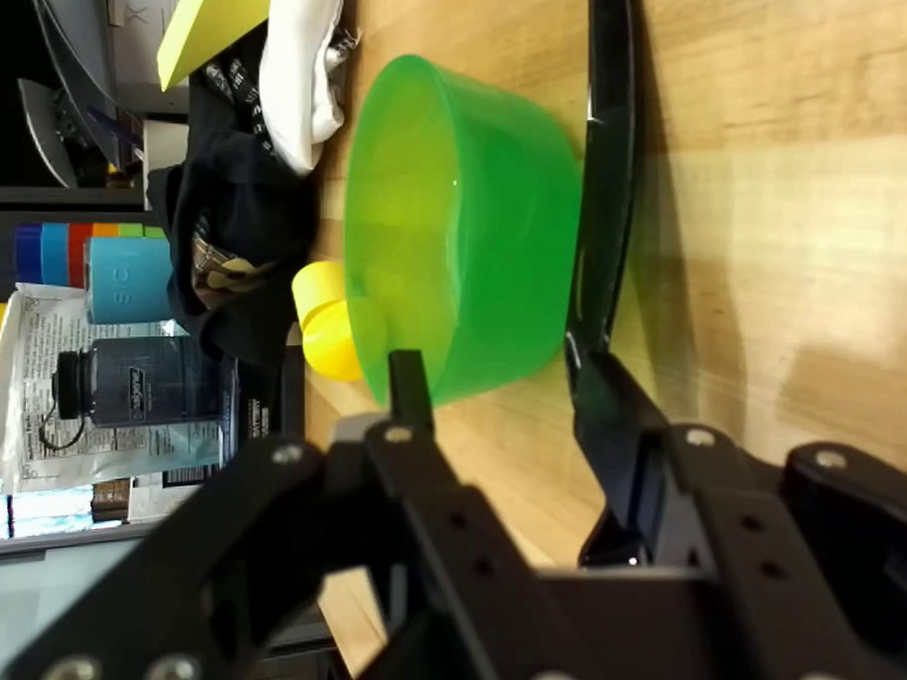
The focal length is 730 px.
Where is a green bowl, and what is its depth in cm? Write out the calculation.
Position in the image: (517, 223)
Opposite edges: (439, 407), (476, 81)
Apparent size = √((476 − 439)² + (407 − 81)²) = 328 px
Real size ≈ 9.7 cm
Distance = focal length × real size ÷ apparent size = 730 × 9.7 ÷ 328 = 21.6 cm
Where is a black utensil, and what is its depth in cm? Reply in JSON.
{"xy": [608, 163], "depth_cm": 20.0}
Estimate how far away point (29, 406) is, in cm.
71.7
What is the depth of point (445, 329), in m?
0.285
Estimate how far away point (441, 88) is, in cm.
20.2
